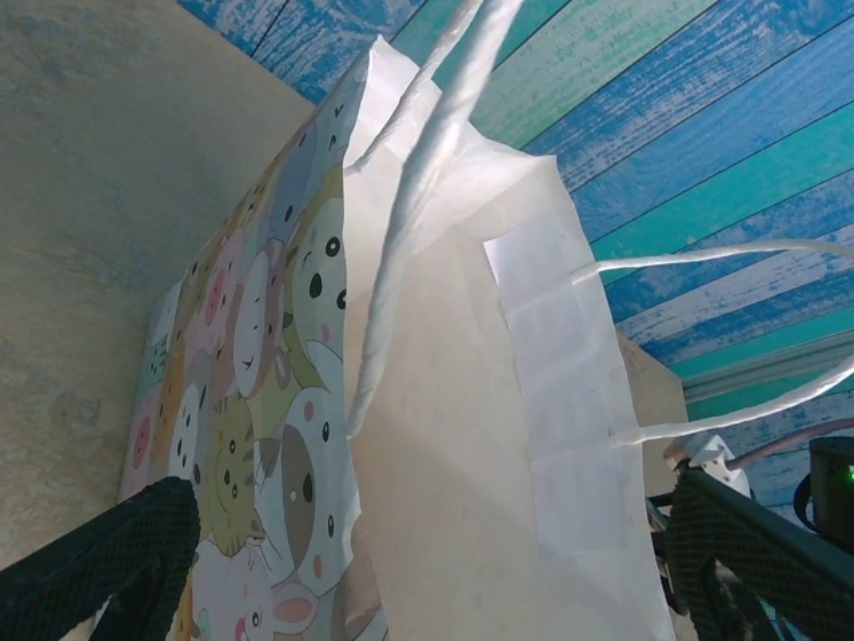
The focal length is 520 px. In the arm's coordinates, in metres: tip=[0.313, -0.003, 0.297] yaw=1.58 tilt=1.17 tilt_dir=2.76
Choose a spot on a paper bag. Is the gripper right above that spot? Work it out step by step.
Paper bag: at (454, 441)
Where the gripper would land: (336, 526)
Gap right in the image ≈ 0.120 m
Gap up in the image ≈ 0.067 m
Image right, in the arm's axes = (cos(yaw), sin(yaw)) = (cos(1.58), sin(1.58)) = (-0.009, 1.000)
Image up, in the arm's axes = (-sin(yaw), cos(yaw)) = (-1.000, -0.009)
Move = gap right × image right + gap up × image up = 0.120 × (-0.009, 1.000) + 0.067 × (-1.000, -0.009) = (-0.068, 0.119) m
New position = tip + move = (0.313, -0.003) + (-0.068, 0.119) = (0.245, 0.116) m
Length of the move = √((-0.068)² + 0.119²) = 0.137 m
Lined up (within 0.02 m)? 0.137 ≥ 0.02, so no
